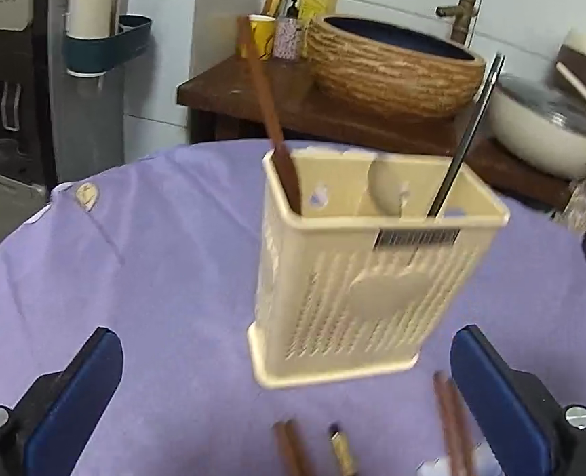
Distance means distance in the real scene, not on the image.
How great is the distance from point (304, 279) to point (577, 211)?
2.412 feet

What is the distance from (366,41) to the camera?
66.2 centimetres

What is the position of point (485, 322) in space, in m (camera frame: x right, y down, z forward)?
(0.189, 0.085, 0.374)

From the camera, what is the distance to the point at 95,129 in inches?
31.30

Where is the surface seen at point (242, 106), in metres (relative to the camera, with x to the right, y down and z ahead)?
(-0.094, -0.244, 0.744)

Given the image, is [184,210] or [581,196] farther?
[581,196]

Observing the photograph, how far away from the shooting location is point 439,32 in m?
0.977

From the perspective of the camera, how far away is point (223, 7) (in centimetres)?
83.0

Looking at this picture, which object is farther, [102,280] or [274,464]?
[102,280]

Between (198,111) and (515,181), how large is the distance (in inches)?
25.82

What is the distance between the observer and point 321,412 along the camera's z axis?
28.4 cm

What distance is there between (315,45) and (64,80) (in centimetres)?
48.2

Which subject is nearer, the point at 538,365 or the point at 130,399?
the point at 130,399

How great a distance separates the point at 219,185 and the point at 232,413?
276 mm

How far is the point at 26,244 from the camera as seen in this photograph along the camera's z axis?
13.77 inches

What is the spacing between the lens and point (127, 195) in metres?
0.435

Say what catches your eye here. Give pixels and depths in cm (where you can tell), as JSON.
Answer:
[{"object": "pale spoon", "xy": [387, 180], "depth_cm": 27.7}, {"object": "purple tablecloth", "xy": [150, 289], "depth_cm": 34.4}, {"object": "cream utensil holder", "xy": [367, 275], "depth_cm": 23.1}, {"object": "black chopstick", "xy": [465, 140]}, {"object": "brown chopstick", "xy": [268, 119], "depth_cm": 22.7}]

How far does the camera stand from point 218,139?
82.9 centimetres
